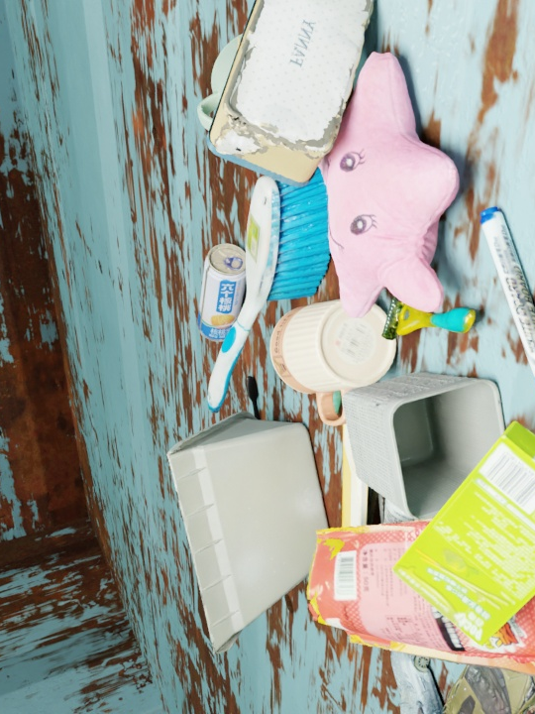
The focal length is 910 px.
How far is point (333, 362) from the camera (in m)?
0.784
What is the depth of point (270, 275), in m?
0.887
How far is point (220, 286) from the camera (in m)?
1.111
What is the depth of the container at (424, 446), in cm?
70.8
